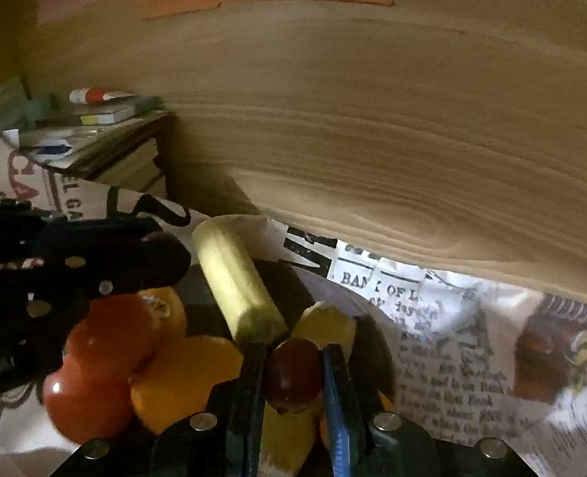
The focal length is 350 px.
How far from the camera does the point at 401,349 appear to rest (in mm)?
227

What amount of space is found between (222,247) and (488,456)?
203 mm

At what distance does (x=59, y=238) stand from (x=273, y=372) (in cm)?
9.4

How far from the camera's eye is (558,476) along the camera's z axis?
0.129 meters

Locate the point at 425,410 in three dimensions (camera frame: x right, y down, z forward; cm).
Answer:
(8.3, 10.5, 18.8)

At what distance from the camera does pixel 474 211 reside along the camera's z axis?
214 millimetres

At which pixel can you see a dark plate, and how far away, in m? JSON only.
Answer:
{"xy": [373, 342], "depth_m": 0.207}

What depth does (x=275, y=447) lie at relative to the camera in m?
0.132

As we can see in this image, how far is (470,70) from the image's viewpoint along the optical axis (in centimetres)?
16.6

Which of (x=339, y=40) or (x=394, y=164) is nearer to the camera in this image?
(x=339, y=40)

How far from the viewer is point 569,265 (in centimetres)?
19.3

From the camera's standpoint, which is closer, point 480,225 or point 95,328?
point 95,328

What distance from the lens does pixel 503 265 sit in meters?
0.223

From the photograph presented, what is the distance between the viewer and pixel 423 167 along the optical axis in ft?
0.710

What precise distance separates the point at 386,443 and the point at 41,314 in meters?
0.089

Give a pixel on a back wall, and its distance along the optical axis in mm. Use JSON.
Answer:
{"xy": [413, 133], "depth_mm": 206}

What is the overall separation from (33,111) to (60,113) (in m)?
0.045

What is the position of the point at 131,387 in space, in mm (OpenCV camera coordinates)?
(-77, 69, 141)

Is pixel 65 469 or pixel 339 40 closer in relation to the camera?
pixel 65 469
